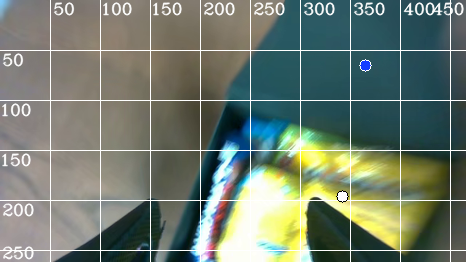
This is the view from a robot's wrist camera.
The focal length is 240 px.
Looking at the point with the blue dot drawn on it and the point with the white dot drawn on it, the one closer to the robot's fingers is the point with the white dot drawn on it.
